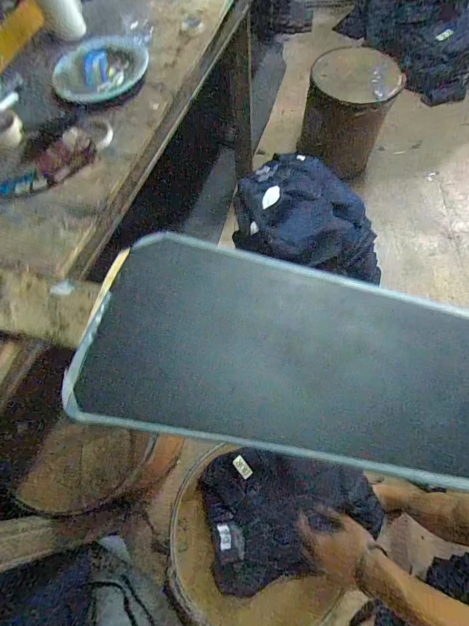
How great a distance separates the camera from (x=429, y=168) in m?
1.591

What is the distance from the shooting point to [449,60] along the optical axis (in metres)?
1.753

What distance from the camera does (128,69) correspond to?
0.673m

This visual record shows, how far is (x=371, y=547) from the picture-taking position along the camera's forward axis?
454 millimetres

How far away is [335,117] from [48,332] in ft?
4.591

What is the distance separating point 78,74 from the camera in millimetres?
675

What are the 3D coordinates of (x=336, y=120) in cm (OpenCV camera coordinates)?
(42.0, -79.6, 136.7)

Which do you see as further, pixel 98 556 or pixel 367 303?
pixel 98 556

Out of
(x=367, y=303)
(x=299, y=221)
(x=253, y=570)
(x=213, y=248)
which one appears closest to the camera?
(x=367, y=303)

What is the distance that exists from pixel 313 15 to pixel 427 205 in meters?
0.907

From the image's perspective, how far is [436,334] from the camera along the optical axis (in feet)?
1.250

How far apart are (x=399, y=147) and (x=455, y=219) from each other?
45.9cm

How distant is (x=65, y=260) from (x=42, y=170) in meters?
0.190

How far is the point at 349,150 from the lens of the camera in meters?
1.527

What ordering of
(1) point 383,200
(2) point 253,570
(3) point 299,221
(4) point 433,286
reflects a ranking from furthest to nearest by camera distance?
(1) point 383,200 → (4) point 433,286 → (3) point 299,221 → (2) point 253,570

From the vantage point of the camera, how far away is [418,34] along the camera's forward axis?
156.0 centimetres

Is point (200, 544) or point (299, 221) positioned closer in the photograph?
point (200, 544)

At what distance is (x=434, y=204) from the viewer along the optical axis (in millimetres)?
1535

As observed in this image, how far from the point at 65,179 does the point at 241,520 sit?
710 millimetres

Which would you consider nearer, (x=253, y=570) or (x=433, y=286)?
(x=253, y=570)

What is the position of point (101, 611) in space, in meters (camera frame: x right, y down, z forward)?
(-0.386, 0.862, 0.956)

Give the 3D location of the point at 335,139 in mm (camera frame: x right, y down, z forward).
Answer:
(446, -769, 1466)

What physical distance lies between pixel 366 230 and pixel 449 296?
585 mm
